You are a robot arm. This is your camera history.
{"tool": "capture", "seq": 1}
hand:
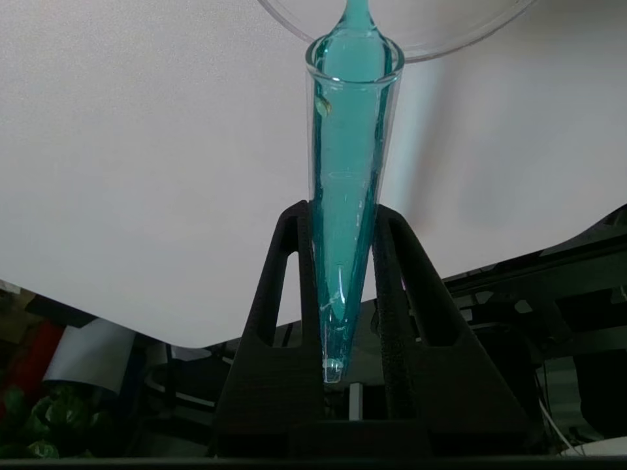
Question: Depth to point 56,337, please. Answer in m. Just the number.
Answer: 2.205

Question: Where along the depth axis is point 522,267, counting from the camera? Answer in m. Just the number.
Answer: 0.286

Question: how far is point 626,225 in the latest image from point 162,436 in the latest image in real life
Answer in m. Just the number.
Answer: 1.969

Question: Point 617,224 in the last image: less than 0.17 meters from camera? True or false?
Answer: false

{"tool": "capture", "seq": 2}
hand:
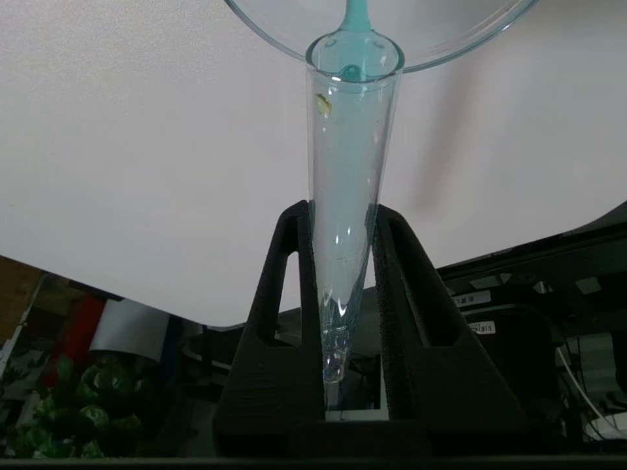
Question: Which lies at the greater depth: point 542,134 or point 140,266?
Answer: point 140,266

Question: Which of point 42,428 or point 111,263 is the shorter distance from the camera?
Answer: point 111,263

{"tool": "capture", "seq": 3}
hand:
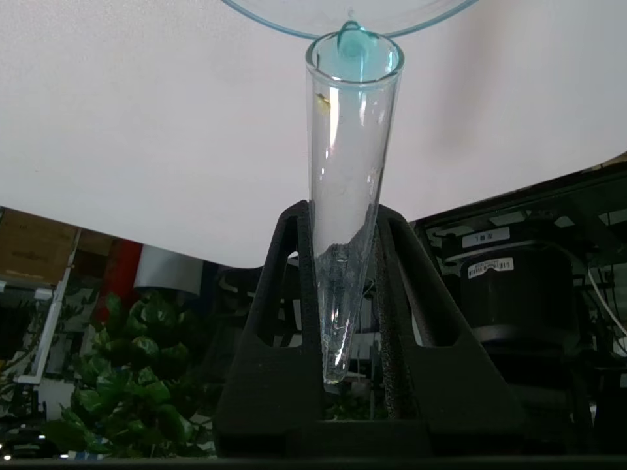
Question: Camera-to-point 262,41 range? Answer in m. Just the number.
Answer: 0.175

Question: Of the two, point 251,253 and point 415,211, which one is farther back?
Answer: point 251,253

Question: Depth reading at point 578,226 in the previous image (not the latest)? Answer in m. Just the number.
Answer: 0.249

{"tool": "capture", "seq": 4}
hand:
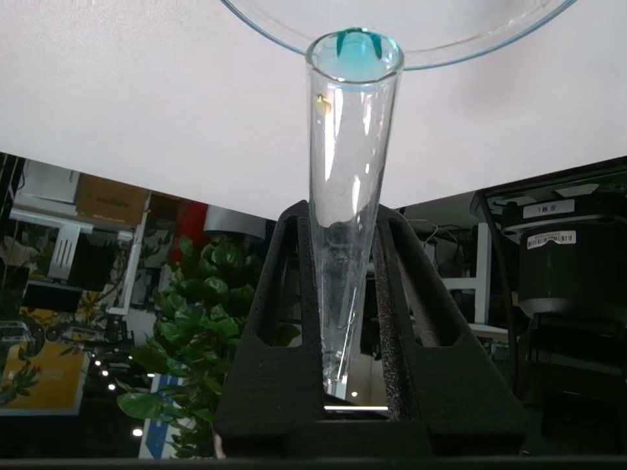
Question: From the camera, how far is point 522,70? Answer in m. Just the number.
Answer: 0.182

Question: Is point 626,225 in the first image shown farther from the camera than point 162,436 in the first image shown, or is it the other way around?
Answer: point 162,436 in the first image shown

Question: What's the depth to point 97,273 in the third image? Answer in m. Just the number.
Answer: 3.272

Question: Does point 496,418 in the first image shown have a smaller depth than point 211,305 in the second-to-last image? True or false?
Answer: true

